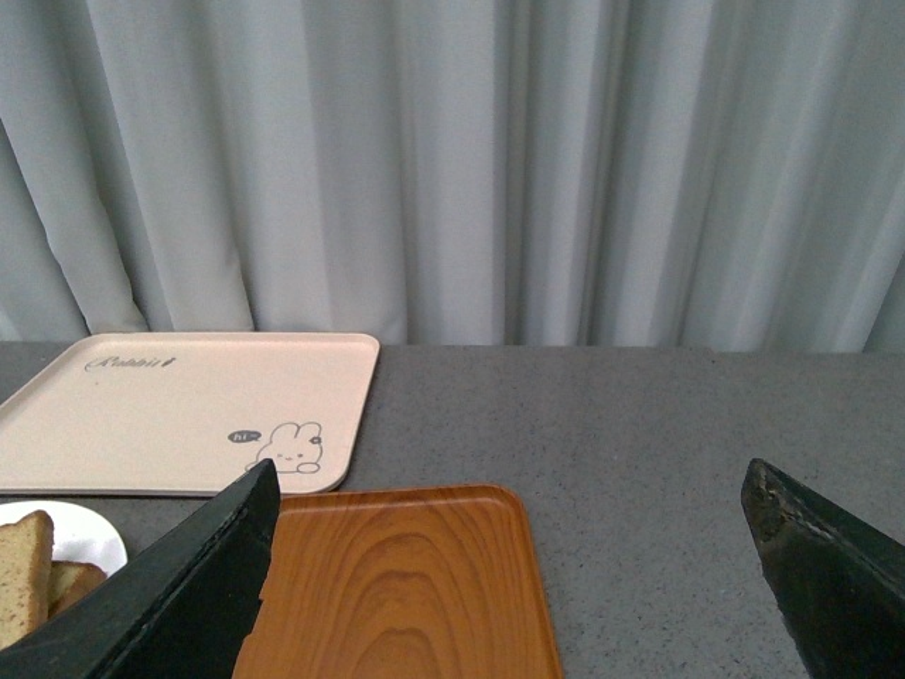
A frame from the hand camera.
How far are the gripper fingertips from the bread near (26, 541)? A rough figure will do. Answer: 40 centimetres
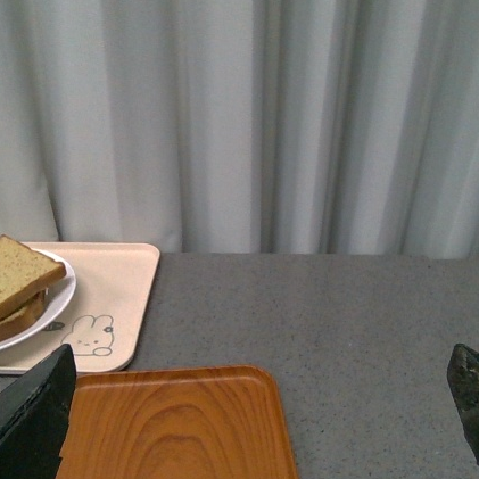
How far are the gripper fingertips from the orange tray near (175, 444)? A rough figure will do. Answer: 34 centimetres
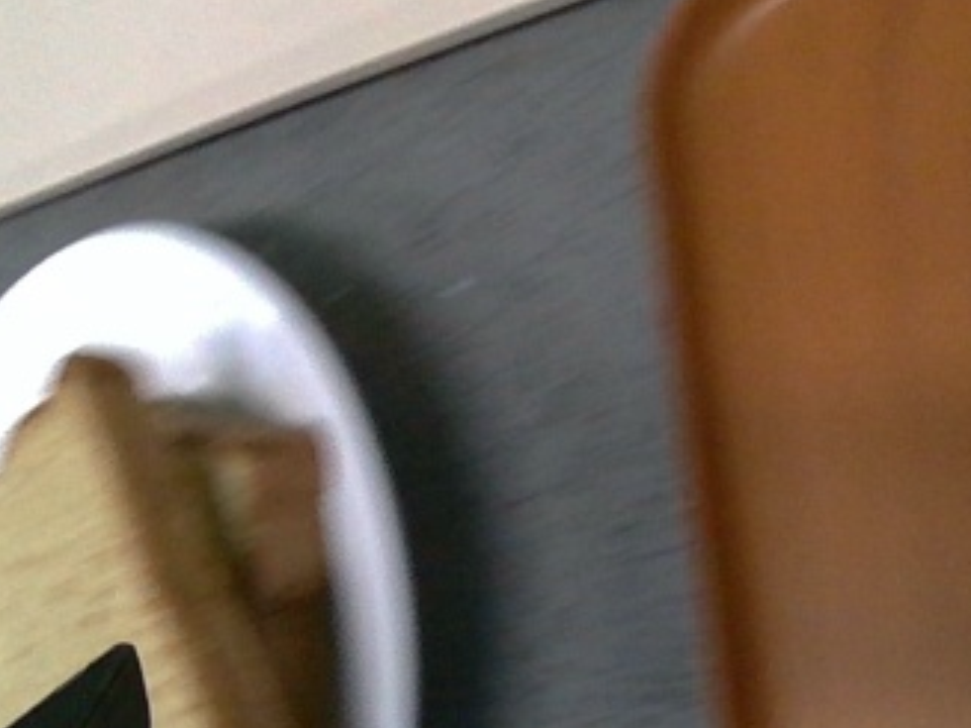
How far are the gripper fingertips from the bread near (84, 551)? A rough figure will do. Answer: 16 centimetres
